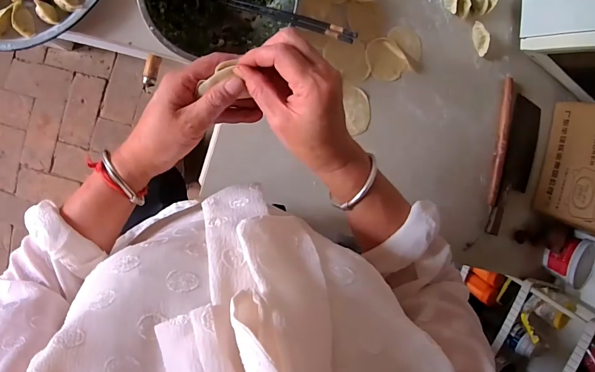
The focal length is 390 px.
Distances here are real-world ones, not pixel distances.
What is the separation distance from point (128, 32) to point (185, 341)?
466 mm

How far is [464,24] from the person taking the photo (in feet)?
2.161

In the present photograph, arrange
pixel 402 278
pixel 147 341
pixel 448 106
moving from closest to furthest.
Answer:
pixel 147 341 → pixel 402 278 → pixel 448 106

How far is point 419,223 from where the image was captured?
0.366 m

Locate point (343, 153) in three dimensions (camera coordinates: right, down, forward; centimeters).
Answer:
(4.0, -2.7, 33.3)

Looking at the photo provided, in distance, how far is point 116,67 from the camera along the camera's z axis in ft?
3.655

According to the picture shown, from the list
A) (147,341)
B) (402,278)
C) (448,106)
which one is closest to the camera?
(147,341)

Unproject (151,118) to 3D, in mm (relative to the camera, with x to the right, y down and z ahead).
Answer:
(-125, -59, 317)

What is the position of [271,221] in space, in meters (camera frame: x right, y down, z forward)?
(-0.020, 0.027, 0.300)

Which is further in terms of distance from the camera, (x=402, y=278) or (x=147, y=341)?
(x=402, y=278)

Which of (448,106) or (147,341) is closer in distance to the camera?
(147,341)

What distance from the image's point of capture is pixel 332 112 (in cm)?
30.5

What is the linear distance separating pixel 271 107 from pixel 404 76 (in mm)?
416

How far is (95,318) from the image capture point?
204 mm

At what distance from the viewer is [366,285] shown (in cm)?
27.4

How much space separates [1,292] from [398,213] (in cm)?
39.5

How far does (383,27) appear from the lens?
61.0 cm

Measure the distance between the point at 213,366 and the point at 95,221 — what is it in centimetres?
20.7

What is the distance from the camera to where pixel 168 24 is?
0.484 metres

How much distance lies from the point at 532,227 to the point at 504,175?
0.604 feet

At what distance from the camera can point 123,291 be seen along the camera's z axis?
8.78 inches

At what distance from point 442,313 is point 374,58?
0.428 m
